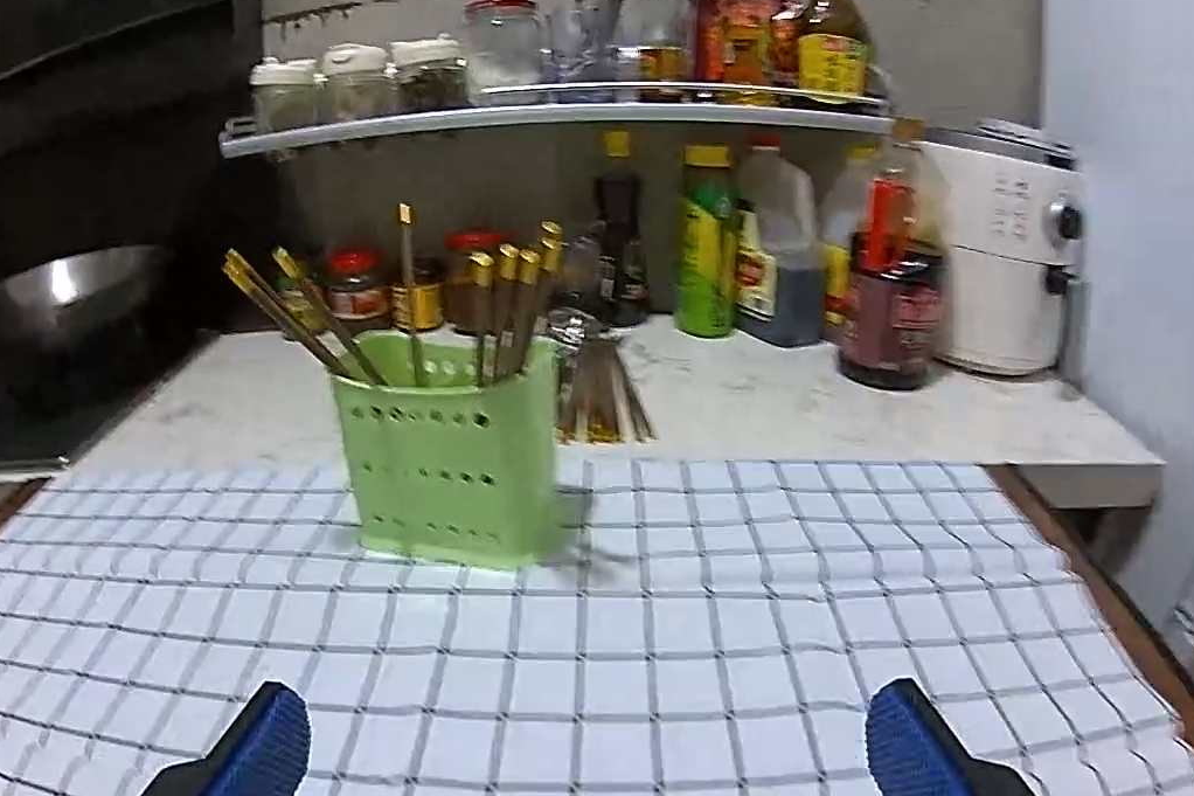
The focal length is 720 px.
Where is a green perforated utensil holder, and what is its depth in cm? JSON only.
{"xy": [448, 465], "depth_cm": 44.5}
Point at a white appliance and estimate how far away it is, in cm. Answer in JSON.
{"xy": [1013, 186], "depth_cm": 64.4}
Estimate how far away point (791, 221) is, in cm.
79.6
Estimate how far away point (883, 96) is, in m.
0.711
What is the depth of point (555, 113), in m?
0.707
